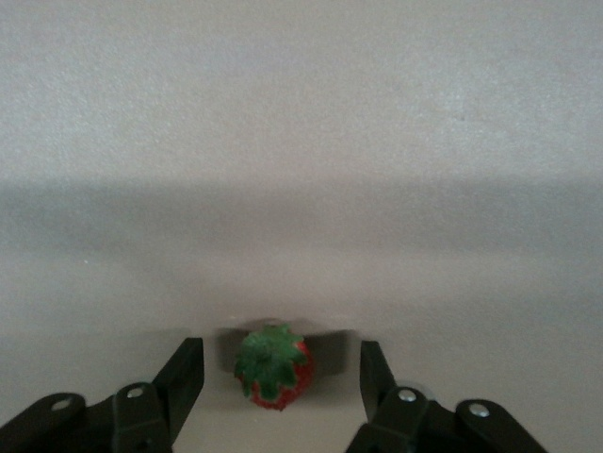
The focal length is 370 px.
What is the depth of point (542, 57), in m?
0.140
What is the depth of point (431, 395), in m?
0.165
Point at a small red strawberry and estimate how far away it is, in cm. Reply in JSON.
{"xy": [275, 362], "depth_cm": 14.2}
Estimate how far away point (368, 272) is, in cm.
15.4
